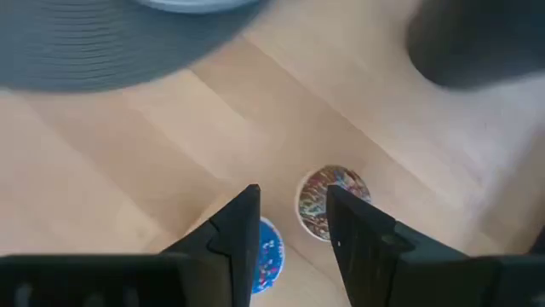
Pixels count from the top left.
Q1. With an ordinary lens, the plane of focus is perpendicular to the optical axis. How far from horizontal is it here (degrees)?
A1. 9

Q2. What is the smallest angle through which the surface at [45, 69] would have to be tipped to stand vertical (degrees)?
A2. 89

